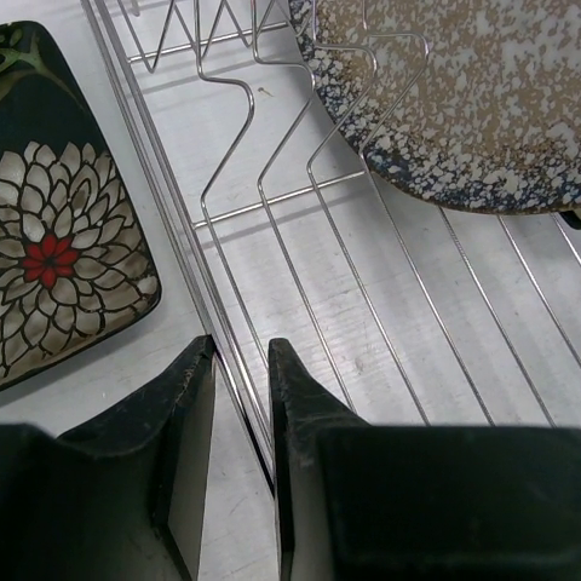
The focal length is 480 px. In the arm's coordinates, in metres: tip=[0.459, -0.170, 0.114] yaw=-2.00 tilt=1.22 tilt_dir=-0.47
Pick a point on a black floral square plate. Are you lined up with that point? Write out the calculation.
Black floral square plate: pixel (16, 251)
Where the gripper would land if lowered straight down: (232, 391)
Gap right in the picture ≈ -0.115 m
Gap up in the picture ≈ 0.068 m
Picture right, in the arm's axes = (cos(yaw), sin(yaw)) = (cos(-2.00), sin(-2.00)) = (-0.416, -0.909)
Picture up, in the arm's axes = (-sin(yaw), cos(yaw)) = (0.909, -0.416)
Move = gap right × picture right + gap up × picture up = -0.115 × (-0.416, -0.909) + 0.068 × (0.909, -0.416) = (0.110, 0.076) m
Goal = tip + move = (0.459, -0.170) + (0.110, 0.076) = (0.569, -0.094) m
Length of the move = √(0.110² + 0.076²) = 0.134 m
Lined up (within 0.02 m)? 0.134 ≥ 0.02, so no
